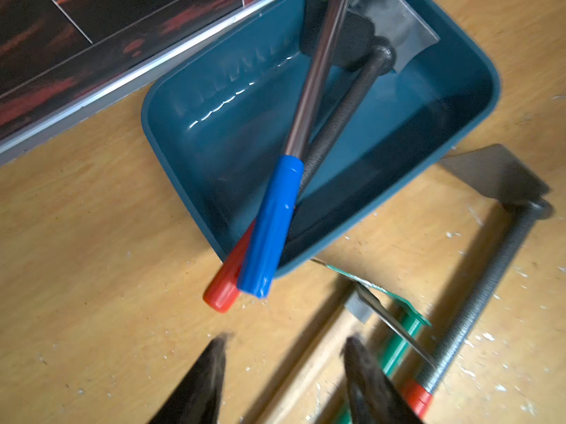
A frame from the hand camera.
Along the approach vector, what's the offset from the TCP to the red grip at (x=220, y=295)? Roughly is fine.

Approx. 8 cm.

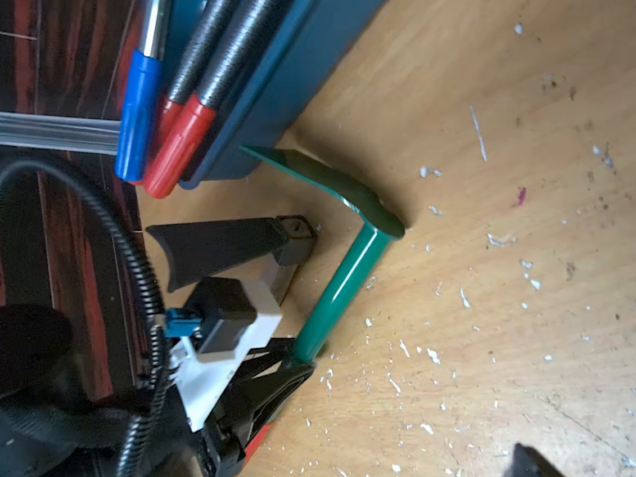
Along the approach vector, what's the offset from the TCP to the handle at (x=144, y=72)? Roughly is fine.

Approx. 29 cm.

